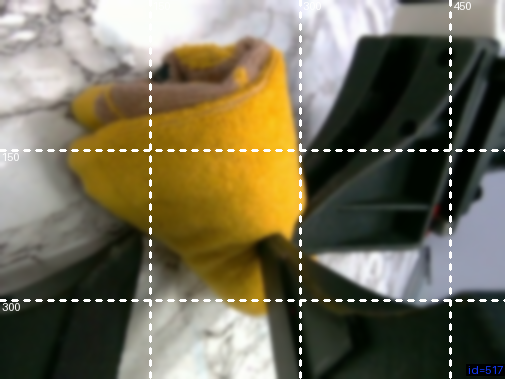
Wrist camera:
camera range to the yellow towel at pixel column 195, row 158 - 4 inches
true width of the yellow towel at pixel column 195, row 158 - 3 inches
